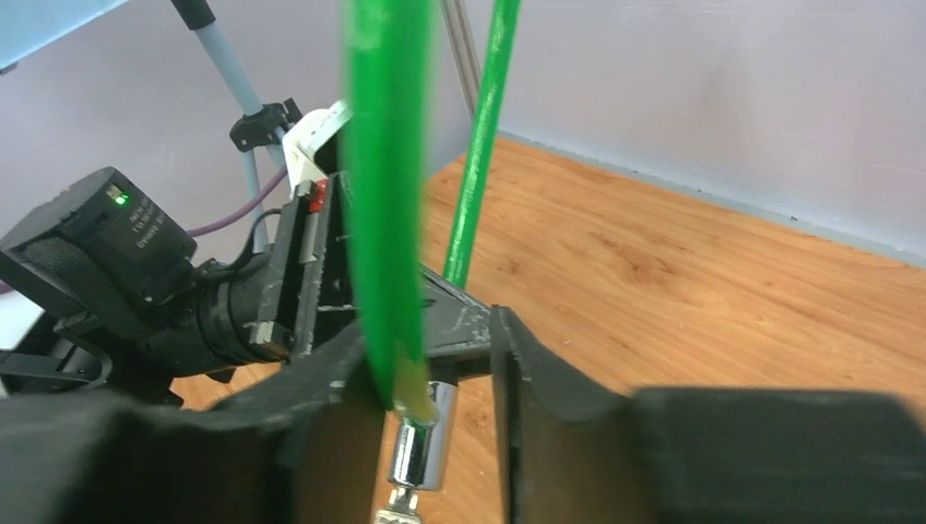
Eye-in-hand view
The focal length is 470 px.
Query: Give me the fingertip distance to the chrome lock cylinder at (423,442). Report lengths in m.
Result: 0.058 m
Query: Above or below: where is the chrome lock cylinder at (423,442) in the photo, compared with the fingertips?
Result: below
